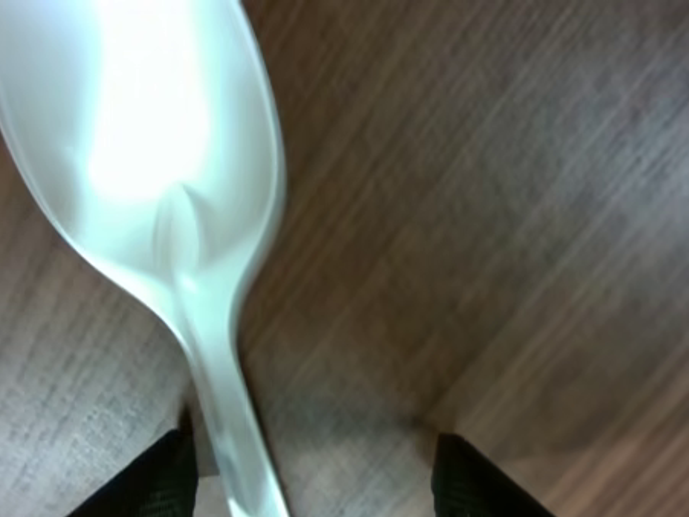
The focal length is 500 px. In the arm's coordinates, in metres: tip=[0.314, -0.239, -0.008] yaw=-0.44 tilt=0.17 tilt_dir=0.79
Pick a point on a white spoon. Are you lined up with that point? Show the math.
White spoon: pixel (126, 78)
Where the gripper would land: (311, 447)
Gap right in the image ≈ -0.029 m
Gap up in the image ≈ 0.068 m
Image right, in the arm's axes = (cos(yaw), sin(yaw)) = (cos(-0.44), sin(-0.44)) = (0.905, -0.426)
Image up, in the arm's axes = (-sin(yaw), cos(yaw)) = (0.426, 0.905)
Move = gap right × image right + gap up × image up = -0.029 × (0.905, -0.426) + 0.068 × (0.426, 0.905) = (0.003, 0.074) m
Target = tip + move = (0.314, -0.239) + (0.003, 0.074) = (0.317, -0.165) m
Distance to move = √(0.003² + 0.074²) = 0.074 m
Lined up (within 0.02 m)? 0.074 ≥ 0.02, so no
